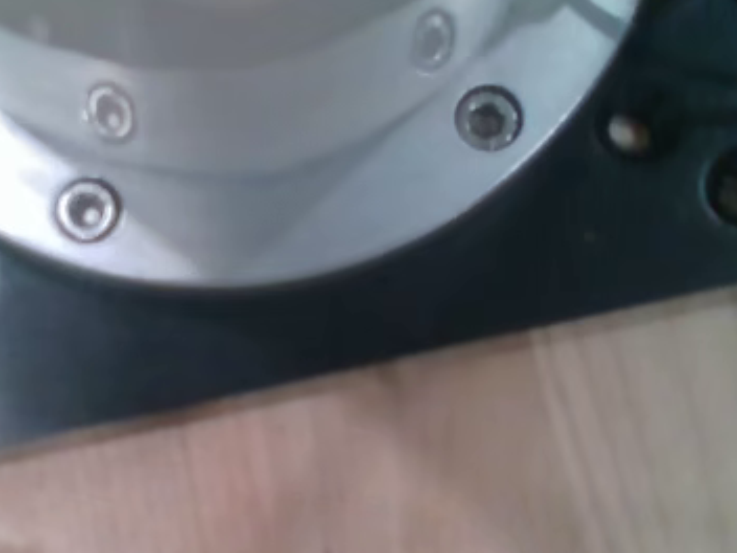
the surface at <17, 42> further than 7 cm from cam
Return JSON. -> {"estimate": true}
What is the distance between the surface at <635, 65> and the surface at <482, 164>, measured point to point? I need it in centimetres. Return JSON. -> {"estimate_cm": 3.1}
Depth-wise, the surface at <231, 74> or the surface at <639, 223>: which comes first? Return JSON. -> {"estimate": "surface at <231, 74>"}
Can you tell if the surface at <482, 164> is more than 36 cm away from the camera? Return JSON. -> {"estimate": false}
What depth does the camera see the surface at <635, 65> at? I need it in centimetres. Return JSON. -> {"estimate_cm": 18.5}
